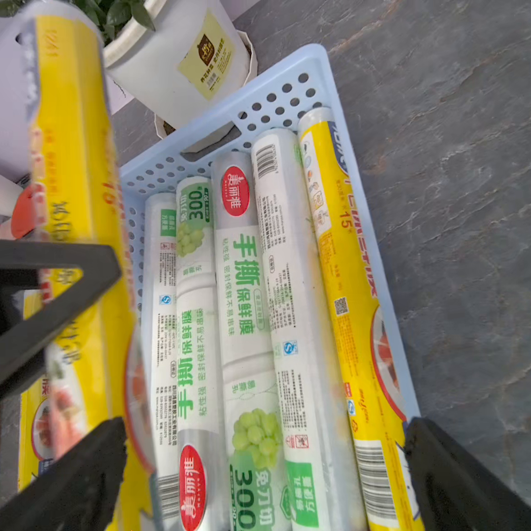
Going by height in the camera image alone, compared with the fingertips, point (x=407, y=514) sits lower.
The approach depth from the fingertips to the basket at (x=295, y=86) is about 0.225 meters.
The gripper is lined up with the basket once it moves 0.025 meters right and 0.099 meters up.
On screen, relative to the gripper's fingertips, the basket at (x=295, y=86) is higher.
